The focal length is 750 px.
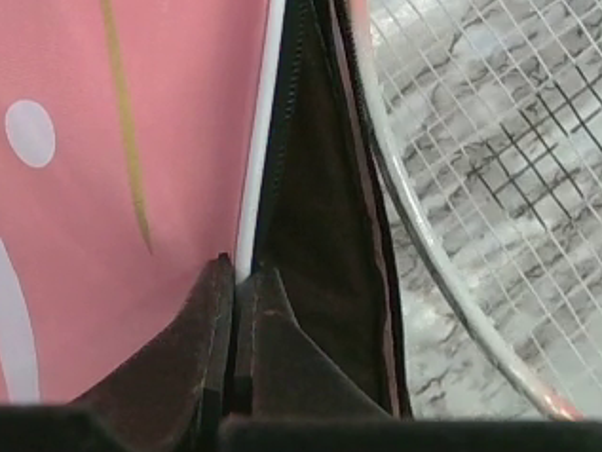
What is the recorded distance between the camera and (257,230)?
0.458 ft

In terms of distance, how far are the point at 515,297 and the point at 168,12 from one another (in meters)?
0.203

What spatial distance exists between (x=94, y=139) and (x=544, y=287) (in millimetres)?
207

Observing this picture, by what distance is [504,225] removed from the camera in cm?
30.9

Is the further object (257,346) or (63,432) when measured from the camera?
(257,346)

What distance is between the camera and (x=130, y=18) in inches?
6.75

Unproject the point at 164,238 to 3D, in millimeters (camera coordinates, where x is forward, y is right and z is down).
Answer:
(171, -31, 3)

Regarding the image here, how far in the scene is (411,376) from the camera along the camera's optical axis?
303 millimetres

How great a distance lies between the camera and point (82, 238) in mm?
189

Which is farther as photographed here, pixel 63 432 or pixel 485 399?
pixel 485 399

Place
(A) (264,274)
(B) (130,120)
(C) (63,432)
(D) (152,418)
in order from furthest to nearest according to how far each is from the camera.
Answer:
(B) (130,120) > (A) (264,274) > (D) (152,418) > (C) (63,432)

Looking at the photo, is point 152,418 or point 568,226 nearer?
point 152,418

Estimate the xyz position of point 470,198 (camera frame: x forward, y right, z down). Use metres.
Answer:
(0.305, 0.069, -0.011)

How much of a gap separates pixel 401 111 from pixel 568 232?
8.8cm

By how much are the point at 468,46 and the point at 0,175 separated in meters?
0.190

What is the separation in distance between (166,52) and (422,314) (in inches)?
6.90

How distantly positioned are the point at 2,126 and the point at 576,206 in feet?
0.751

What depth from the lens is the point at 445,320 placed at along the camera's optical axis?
306 mm

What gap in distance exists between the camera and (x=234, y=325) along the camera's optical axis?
112 mm

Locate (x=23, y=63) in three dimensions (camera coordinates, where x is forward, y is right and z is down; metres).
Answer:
(0.192, -0.073, -0.043)

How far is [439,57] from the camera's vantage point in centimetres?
30.0

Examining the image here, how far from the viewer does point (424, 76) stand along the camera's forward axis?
299mm

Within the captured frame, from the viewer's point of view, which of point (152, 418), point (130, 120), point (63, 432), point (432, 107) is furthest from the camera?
point (432, 107)
